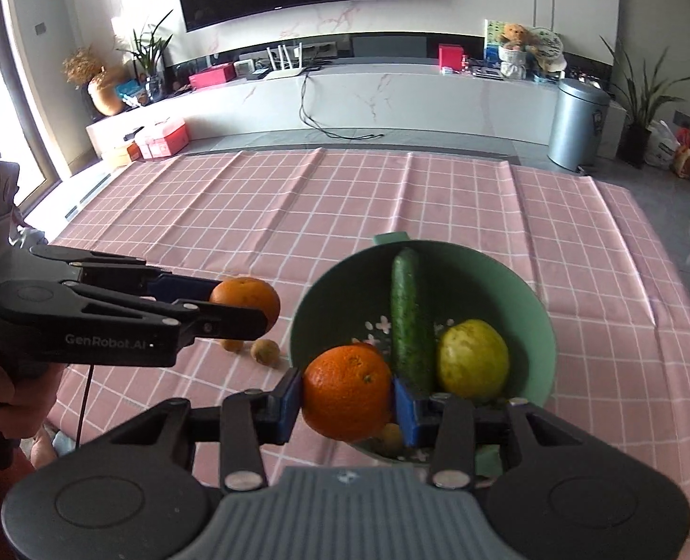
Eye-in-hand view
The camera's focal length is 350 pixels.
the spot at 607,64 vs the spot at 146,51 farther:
the spot at 146,51
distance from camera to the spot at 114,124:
1.91 m
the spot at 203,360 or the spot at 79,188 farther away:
the spot at 79,188
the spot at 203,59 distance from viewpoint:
1.81 m
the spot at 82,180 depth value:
1.93 m
